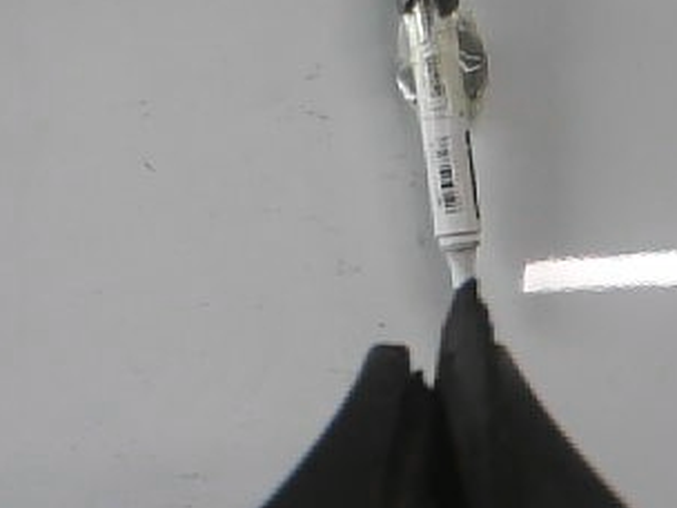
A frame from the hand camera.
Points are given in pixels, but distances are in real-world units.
Prompt: How far off is point (x=14, y=411) from point (x=669, y=435)?
Response: About 20.6 cm.

Prompt: Compute the norm of the vector from the whiteboard located at (x=65, y=23) to the white marker located at (x=446, y=145).
Response: About 13.6 cm.

Prompt: Looking at this photo, what's the depth of the whiteboard located at (x=65, y=23)?
Response: About 37.1 cm.

Prompt: need distance point (x=43, y=375) to point (x=602, y=85)
Response: About 20.3 cm.

Prompt: How far does the camera sit from point (x=669, y=435)?
Response: About 34.4 cm.

Prompt: What's the length of the vector from point (x=7, y=397) to point (x=430, y=310)?
Response: About 13.6 cm.

Prompt: Give me the range from the camera to the white marker located at (x=446, y=145).
Response: About 33.4 cm.

Prompt: camera to point (x=388, y=319) distance pls
Response: About 35.5 cm.

